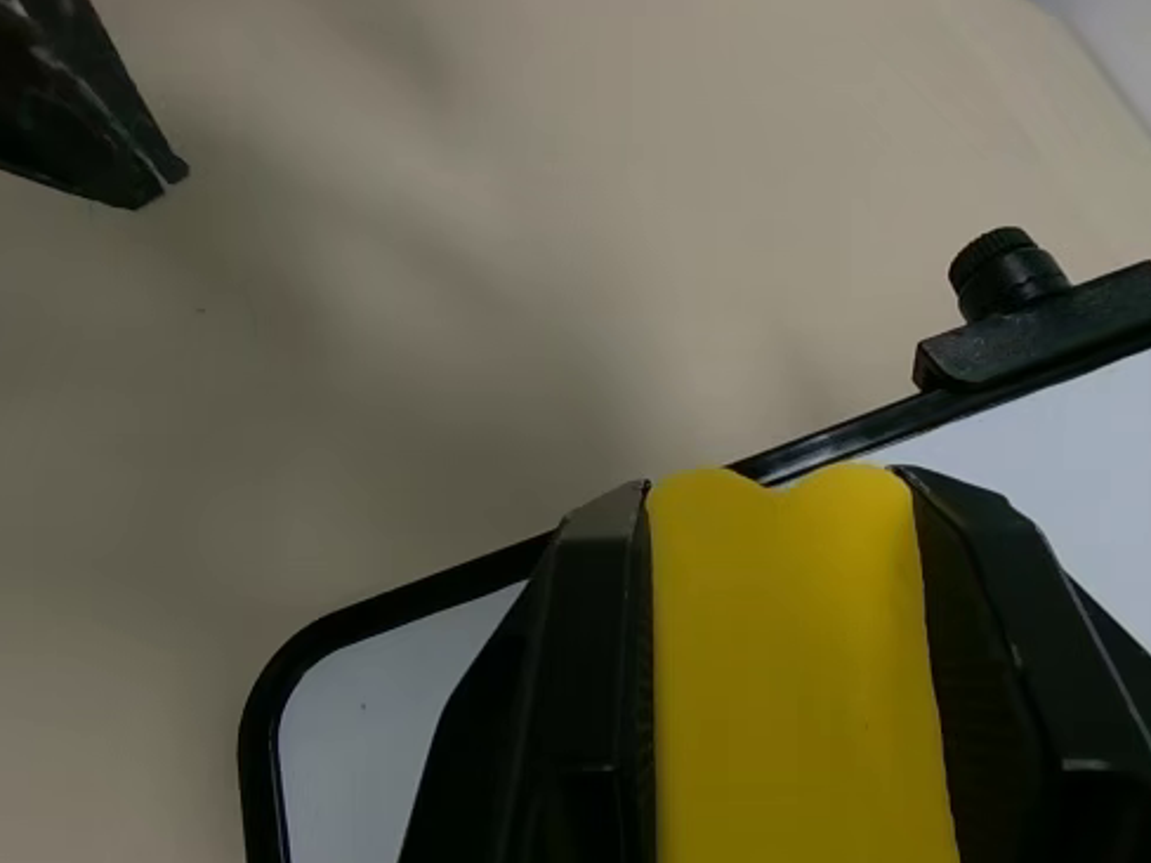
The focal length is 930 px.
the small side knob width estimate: 1.3 cm
